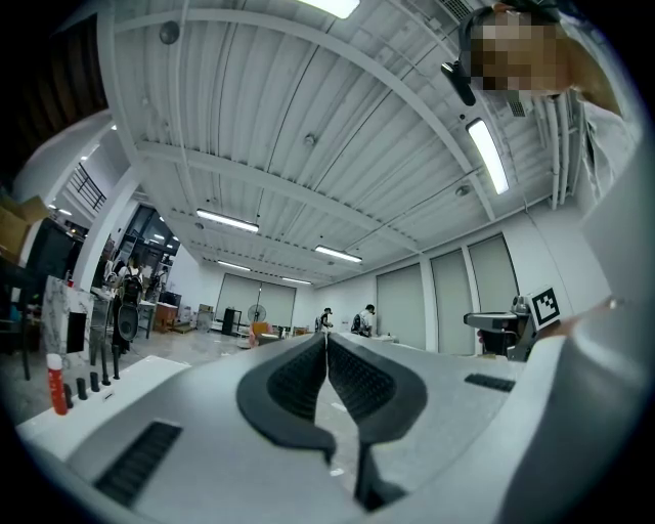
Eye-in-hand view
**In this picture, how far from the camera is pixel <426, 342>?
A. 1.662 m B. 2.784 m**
B.

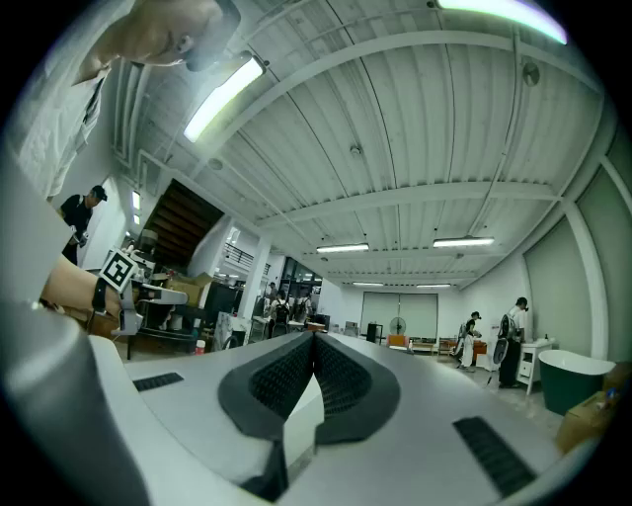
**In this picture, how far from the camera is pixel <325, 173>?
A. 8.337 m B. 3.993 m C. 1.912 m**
C.

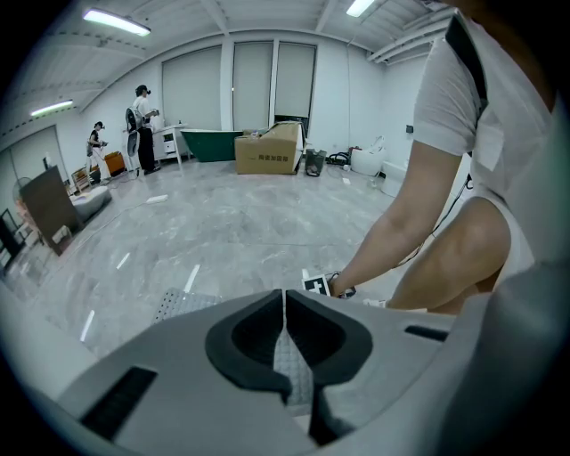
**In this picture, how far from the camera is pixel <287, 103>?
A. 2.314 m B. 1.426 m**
A.

